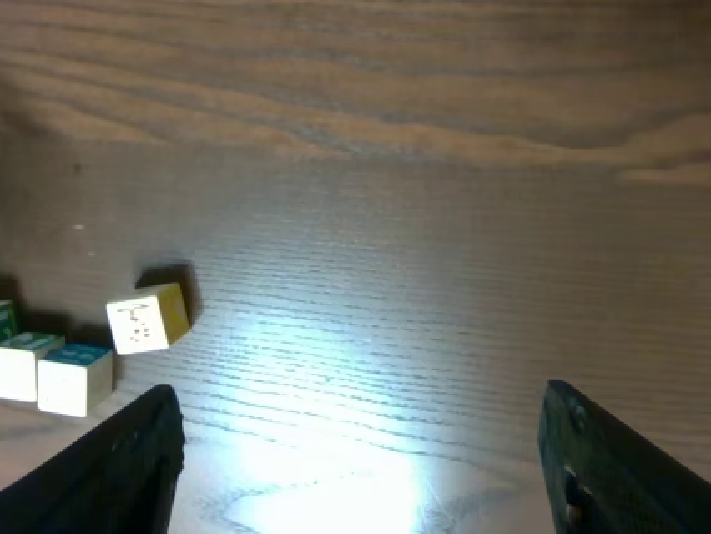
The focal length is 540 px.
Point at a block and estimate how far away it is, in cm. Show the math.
Position in the image: (75, 367)
Opposite edges: (75, 344), (75, 416)
Span in the image = 416 - 344 = 72 px
Actual span ~ 4.1 cm
Depth = focal length * actual span / span in the image = 540 * 4.1 / 72 = 30.8 cm
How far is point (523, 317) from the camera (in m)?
0.294
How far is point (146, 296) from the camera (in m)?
0.292
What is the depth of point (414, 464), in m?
0.314
